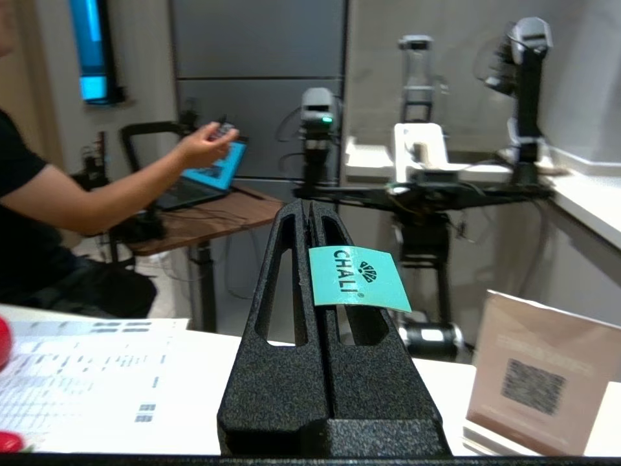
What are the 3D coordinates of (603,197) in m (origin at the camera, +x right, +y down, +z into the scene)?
(0.796, -0.098, 1.225)

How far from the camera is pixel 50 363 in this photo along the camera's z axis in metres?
0.500

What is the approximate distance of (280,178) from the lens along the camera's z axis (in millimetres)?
1664

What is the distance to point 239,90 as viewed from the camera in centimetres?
154.2

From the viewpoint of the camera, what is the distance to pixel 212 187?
1.422m

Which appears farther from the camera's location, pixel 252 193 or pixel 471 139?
pixel 471 139

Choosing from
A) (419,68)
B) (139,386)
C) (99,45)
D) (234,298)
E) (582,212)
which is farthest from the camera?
(99,45)

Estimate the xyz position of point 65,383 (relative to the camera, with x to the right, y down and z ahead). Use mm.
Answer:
(-292, 179, 471)

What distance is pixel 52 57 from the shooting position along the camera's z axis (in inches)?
82.45

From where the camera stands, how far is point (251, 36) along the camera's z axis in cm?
147.1

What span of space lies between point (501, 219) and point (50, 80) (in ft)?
6.950

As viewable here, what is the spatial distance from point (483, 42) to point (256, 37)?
3.402 feet

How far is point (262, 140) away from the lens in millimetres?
1611

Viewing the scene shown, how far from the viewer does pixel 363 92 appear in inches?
80.63

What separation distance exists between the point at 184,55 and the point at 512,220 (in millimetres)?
1327

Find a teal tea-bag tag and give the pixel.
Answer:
(358, 278)

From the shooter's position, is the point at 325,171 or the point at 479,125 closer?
the point at 325,171

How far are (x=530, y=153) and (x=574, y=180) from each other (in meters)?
0.206
